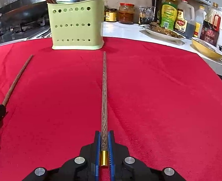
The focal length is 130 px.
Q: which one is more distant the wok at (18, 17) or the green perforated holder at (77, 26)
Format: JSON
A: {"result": "wok"}
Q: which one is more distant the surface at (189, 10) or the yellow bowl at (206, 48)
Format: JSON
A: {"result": "surface at (189, 10)"}
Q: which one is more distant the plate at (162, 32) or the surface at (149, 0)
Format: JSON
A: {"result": "surface at (149, 0)"}
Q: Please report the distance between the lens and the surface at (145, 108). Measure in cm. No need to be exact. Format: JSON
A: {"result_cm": 17}
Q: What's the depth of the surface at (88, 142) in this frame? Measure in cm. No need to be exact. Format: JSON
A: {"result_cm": 13}
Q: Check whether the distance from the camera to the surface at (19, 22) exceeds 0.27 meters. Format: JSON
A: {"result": true}
